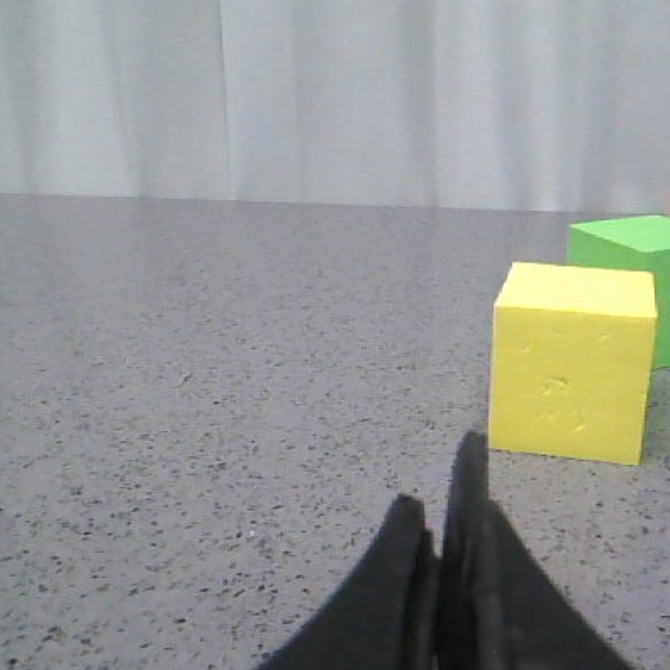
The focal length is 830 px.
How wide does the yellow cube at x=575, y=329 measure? 5.9 centimeters
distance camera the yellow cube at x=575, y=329 30.7 centimeters
